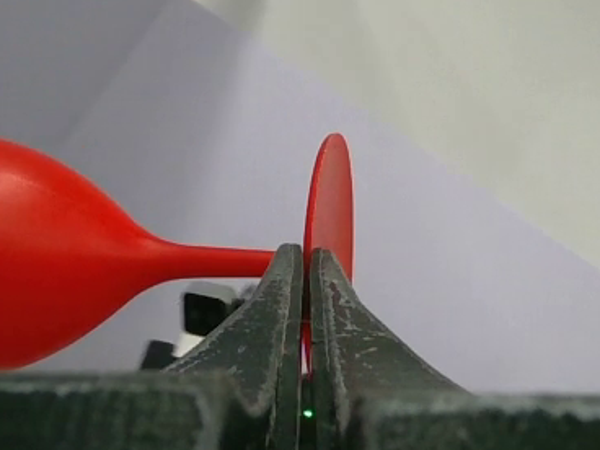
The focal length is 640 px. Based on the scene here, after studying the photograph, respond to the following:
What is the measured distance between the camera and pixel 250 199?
0.99m

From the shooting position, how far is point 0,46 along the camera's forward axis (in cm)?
78.9

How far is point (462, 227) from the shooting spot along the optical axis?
0.97 meters

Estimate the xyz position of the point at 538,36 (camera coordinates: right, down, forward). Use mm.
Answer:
(401, -315, 1037)

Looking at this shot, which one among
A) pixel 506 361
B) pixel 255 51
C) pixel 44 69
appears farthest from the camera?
pixel 255 51

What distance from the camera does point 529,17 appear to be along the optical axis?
104.3 centimetres

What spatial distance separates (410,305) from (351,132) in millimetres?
280

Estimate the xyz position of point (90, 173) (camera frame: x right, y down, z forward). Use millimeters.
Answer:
(-331, -82, 1011)

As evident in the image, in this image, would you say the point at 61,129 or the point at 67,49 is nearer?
the point at 67,49

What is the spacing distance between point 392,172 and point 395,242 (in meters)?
0.11

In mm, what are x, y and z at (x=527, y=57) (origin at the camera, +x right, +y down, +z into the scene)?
(378, -278, 1032)

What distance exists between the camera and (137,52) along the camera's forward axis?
1.02 meters

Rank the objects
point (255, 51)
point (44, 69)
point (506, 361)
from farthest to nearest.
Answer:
point (255, 51)
point (506, 361)
point (44, 69)

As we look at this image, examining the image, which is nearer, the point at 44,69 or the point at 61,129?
the point at 44,69

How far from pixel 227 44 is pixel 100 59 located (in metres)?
0.20

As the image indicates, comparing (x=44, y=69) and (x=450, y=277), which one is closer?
(x=44, y=69)

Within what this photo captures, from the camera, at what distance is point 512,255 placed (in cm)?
96.7

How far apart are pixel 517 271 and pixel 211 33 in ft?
2.00

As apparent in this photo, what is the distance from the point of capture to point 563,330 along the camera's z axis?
3.114 ft

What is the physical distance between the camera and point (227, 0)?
1.05 metres

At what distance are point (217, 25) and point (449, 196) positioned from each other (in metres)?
0.46

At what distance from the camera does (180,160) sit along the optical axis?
3.286 ft

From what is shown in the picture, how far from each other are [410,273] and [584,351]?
0.921ft
